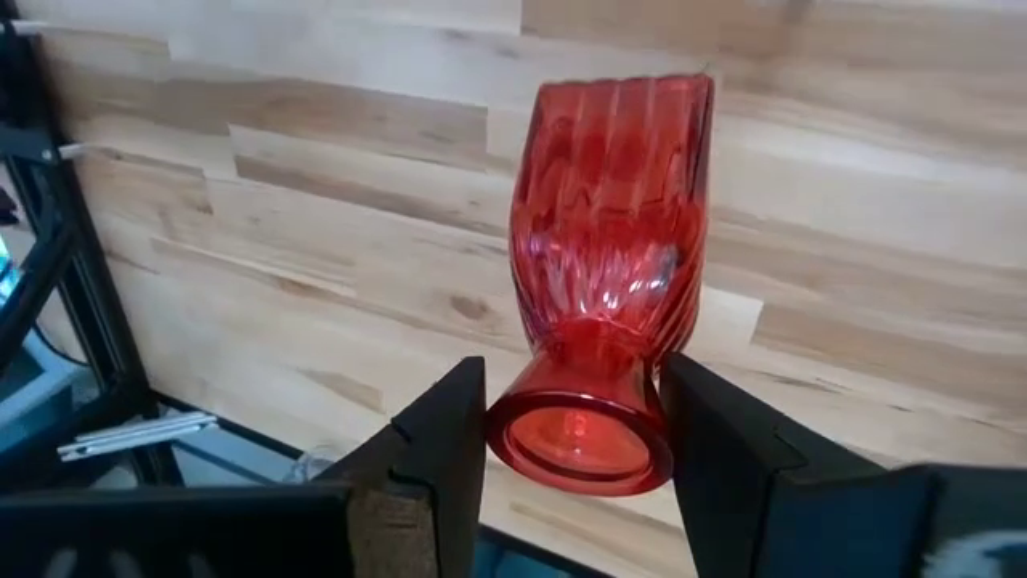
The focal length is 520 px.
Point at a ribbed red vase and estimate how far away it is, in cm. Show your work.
Pixel: (610, 241)
Edge pixels: (576, 494), (626, 79)
Size in pixels = √((626 − 576)² + (494 − 79)²) = 418 px
Physical size ≈ 9.1 cm
Depth = focal length × physical size ÷ size in pixels = 520 × 9.1 ÷ 418 = 11.3 cm
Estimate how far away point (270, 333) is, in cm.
52.0
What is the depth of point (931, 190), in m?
0.27
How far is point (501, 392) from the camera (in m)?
0.44
